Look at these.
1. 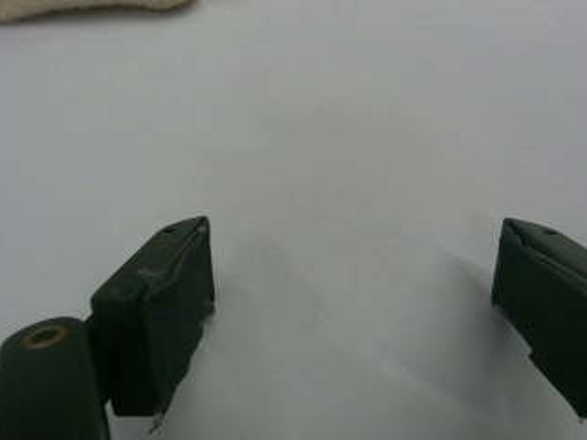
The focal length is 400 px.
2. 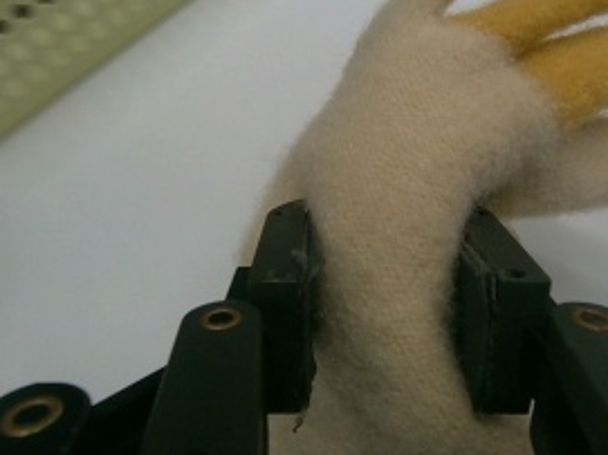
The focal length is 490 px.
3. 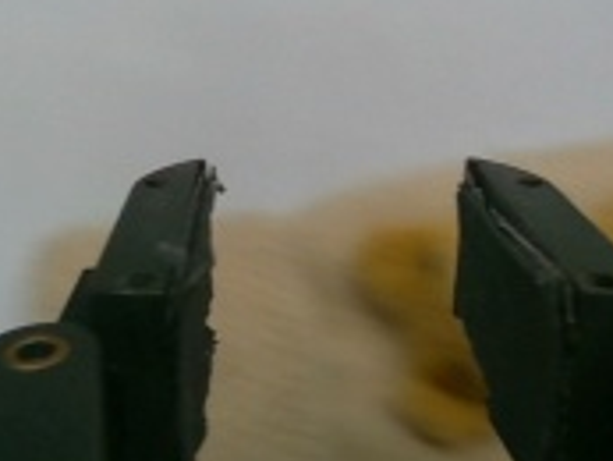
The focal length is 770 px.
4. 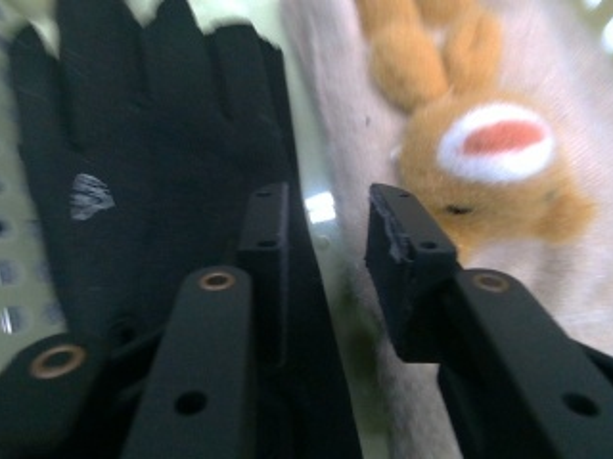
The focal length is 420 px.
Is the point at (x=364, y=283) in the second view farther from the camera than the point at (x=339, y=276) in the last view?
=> Nope
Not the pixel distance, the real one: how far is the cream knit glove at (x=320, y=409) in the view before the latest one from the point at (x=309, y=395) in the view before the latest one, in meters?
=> 0.005 metres
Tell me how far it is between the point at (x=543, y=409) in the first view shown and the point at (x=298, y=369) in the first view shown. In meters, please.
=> 0.065 metres
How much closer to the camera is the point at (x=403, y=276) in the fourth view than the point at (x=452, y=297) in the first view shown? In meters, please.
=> 0.029 metres
